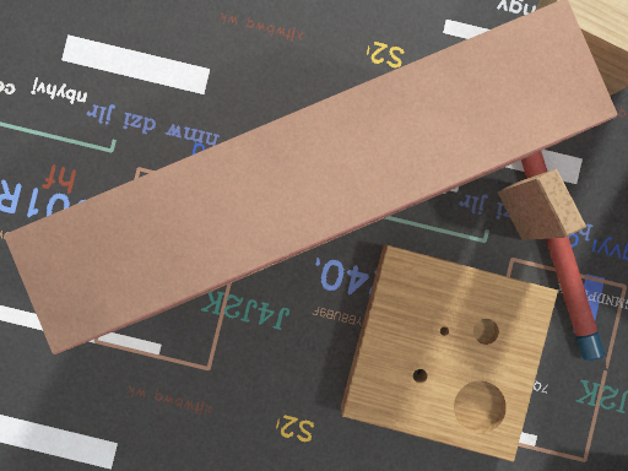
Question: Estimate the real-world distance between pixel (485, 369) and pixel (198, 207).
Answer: 17 cm

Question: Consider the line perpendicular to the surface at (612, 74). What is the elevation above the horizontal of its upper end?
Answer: 0°

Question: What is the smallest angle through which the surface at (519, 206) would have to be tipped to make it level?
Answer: 90°

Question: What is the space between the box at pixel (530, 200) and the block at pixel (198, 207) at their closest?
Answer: 1 cm

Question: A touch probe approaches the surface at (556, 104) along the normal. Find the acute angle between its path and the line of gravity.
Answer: 0°

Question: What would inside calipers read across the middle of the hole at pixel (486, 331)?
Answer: 1 cm

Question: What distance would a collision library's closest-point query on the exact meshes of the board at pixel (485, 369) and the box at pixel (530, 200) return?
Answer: 2 cm

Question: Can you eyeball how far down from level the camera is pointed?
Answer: 89°

